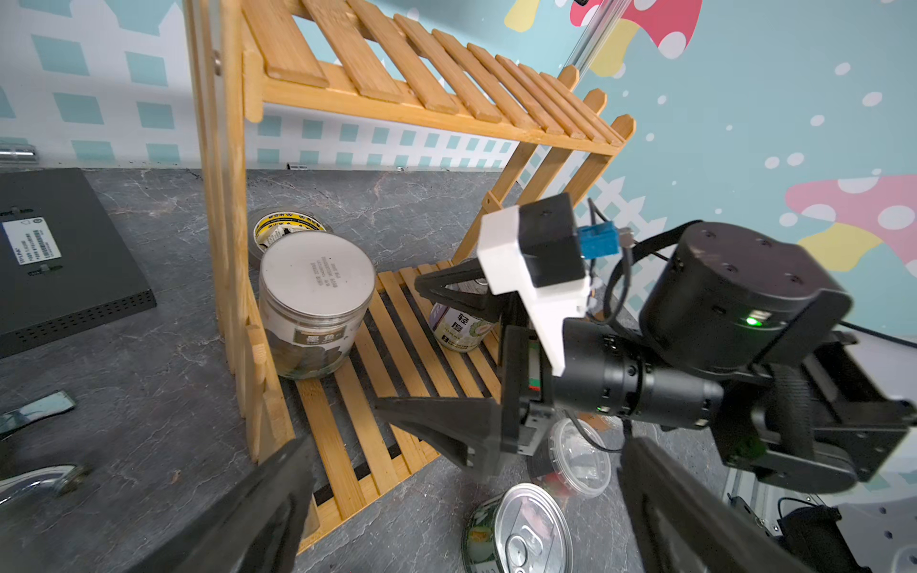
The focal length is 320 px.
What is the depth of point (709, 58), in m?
0.574
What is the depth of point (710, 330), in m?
0.158
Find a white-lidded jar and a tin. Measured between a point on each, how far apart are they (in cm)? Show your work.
White-lidded jar: pixel (316, 281), depth ≈ 24.5 cm
Tin: pixel (517, 532), depth ≈ 26.2 cm
Difference in the image plane ≈ 24.8 cm
Depth difference = 26.2 − 24.5 = 1.7 cm
Total distance = √(difference in the image plane² + depth difference²) = √(24.8² + 1.7²) = 24.9 cm
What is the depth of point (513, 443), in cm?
16.2
